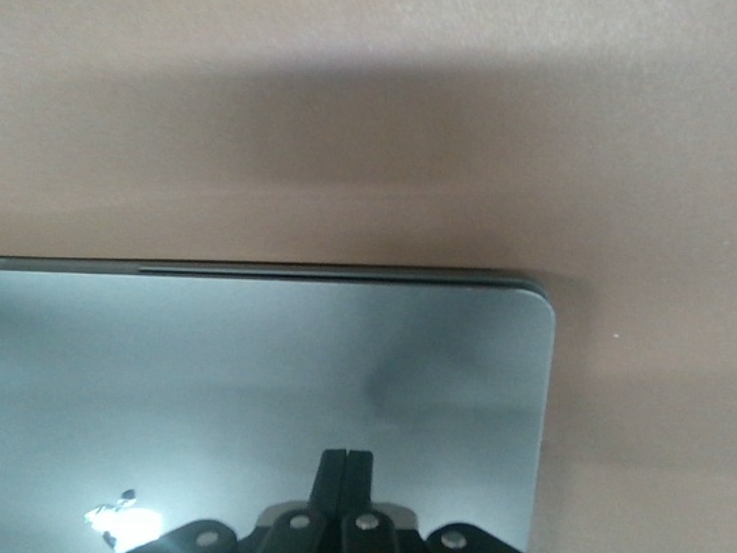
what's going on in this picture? a black gripper is positioned over a closed silver-grey laptop with a shiny apple logo, resting on a plain brownish surface.
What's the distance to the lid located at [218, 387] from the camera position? It's 17.5 cm away.
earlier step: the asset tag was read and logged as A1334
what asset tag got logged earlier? the asset tag logged was A1334.
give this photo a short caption gripper above a closed laptop
